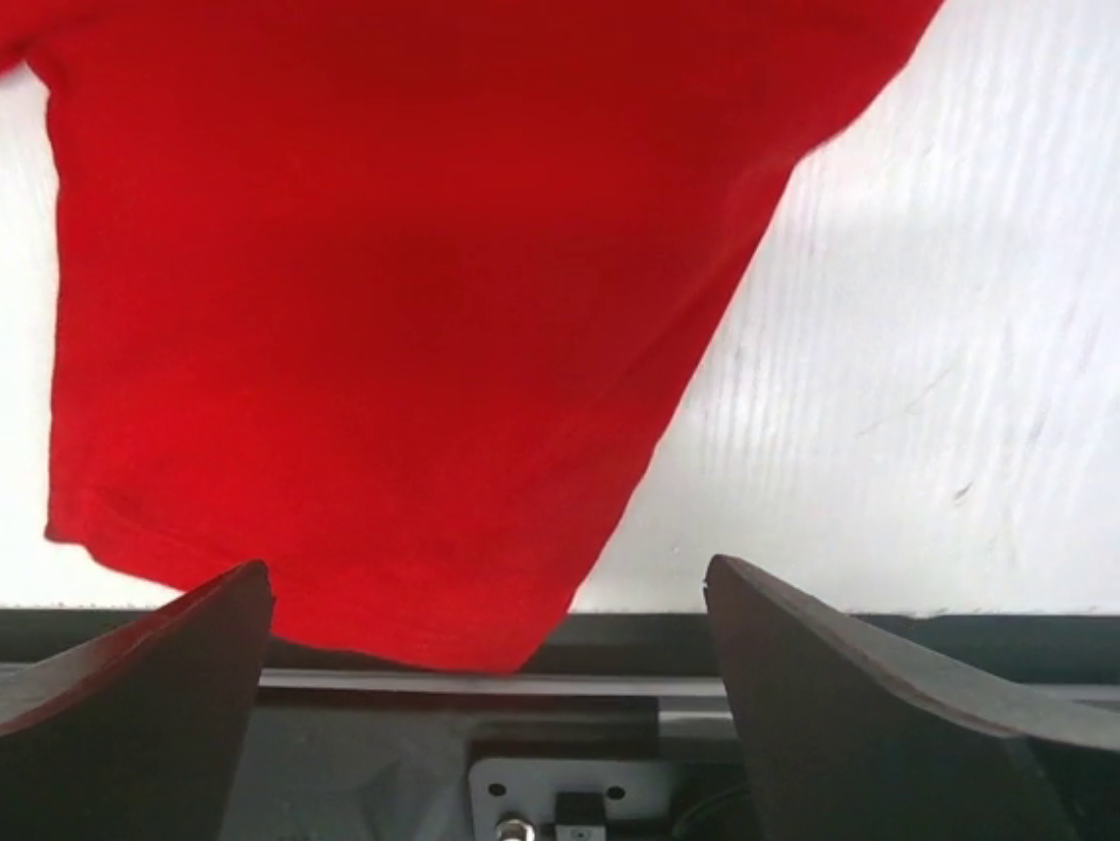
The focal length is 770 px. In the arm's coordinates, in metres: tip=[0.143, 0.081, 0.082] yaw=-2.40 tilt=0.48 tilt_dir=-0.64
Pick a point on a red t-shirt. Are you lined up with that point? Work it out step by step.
Red t-shirt: at (401, 256)
Going straight down, the gripper lands at: (514, 442)
Gap right in the image: about -0.030 m
Gap up in the image: about 0.050 m
Image right, in the arm's axes = (cos(yaw), sin(yaw)) = (cos(-2.40), sin(-2.40)) = (-0.737, -0.675)
Image up, in the arm's axes = (-sin(yaw), cos(yaw)) = (0.675, -0.737)
Move = gap right * image right + gap up * image up = -0.030 * (-0.737, -0.675) + 0.050 * (0.675, -0.737) = (0.056, -0.017) m
New position = tip + move = (0.143, 0.081) + (0.056, -0.017) = (0.199, 0.064) m
Distance to move = sqrt(0.056^2 + (-0.017)^2) = 0.059 m
Lined up (within 0.02 m)? 0.059 >= 0.02, so no
